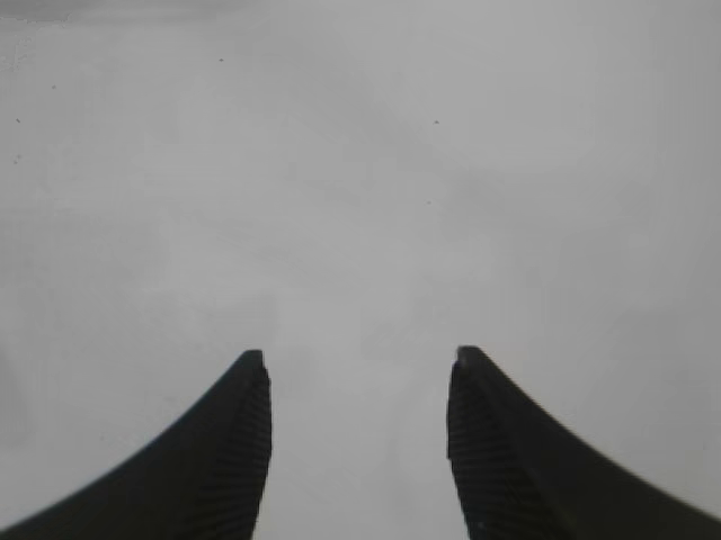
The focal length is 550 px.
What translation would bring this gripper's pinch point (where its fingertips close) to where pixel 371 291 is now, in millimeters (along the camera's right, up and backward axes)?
(6, 4, -153)

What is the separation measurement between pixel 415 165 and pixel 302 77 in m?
0.07

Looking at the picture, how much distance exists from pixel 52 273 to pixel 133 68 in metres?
0.10

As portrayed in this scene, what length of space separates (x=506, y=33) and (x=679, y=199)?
0.12 m

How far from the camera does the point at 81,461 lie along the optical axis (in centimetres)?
27.8

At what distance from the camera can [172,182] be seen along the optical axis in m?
0.25

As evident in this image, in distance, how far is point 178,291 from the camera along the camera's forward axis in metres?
0.26

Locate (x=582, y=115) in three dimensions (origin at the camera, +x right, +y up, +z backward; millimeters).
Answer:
(105, 64, -266)

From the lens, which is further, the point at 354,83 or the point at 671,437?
the point at 671,437

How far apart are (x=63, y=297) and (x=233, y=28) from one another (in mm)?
145

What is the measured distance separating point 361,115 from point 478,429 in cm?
18.4

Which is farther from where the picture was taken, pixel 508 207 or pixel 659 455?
pixel 659 455

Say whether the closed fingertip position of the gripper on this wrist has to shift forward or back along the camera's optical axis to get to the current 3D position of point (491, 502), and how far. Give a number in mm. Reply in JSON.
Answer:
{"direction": "back", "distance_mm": 30}

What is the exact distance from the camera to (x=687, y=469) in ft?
1.05

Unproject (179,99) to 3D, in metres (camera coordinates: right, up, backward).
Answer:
(-0.080, 0.066, -0.245)

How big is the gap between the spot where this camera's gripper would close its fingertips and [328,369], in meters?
0.17

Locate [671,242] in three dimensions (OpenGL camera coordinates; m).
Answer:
(0.158, 0.003, -0.285)

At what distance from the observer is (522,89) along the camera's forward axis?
0.26 m

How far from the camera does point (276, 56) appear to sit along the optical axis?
24.5cm

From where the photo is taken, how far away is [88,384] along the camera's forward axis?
0.27 metres

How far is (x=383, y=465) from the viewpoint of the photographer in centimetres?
29.8

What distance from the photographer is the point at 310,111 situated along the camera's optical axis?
252 millimetres

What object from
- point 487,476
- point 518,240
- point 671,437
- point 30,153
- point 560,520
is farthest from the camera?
point 671,437

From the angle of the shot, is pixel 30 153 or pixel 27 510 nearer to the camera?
pixel 30 153

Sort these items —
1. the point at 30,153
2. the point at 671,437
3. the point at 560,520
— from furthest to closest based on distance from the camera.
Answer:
1. the point at 671,437
2. the point at 30,153
3. the point at 560,520

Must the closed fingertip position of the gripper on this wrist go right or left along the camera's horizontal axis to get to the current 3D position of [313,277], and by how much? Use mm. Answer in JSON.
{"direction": "left", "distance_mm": 23}

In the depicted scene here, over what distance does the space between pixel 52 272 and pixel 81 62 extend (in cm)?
9.5
